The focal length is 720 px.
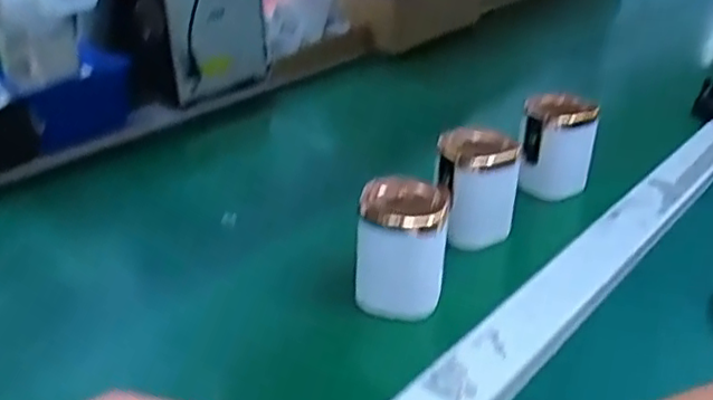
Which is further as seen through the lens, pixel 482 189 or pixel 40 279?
pixel 40 279

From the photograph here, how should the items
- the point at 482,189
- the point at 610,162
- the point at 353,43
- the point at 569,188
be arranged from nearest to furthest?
the point at 482,189
the point at 569,188
the point at 353,43
the point at 610,162

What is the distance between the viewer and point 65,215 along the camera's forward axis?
0.630 metres

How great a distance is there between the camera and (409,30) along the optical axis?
949 mm

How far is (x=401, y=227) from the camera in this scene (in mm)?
437

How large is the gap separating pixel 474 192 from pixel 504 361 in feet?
0.456

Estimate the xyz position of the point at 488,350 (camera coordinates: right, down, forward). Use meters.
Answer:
(0.079, 0.089, 0.431)

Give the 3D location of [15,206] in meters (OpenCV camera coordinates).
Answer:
(-0.290, 0.005, 0.616)

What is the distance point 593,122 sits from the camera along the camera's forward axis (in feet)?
1.884

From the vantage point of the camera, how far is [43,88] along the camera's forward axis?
624mm

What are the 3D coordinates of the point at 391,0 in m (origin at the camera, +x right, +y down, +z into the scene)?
(0.043, -0.245, 0.891)

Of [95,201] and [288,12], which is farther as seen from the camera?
[288,12]

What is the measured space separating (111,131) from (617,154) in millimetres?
1026

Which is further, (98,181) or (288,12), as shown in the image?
(288,12)

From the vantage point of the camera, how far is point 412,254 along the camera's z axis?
0.440m

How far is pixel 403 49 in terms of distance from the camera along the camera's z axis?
99.5 centimetres

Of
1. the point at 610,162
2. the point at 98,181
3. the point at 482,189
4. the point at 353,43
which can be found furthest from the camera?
the point at 610,162

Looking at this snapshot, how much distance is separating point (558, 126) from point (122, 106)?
0.408 meters

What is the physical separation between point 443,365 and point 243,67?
0.449m

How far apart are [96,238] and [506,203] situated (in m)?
0.354

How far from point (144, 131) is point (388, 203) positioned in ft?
1.184

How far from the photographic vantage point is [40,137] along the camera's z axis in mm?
636

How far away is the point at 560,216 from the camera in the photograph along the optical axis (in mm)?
612
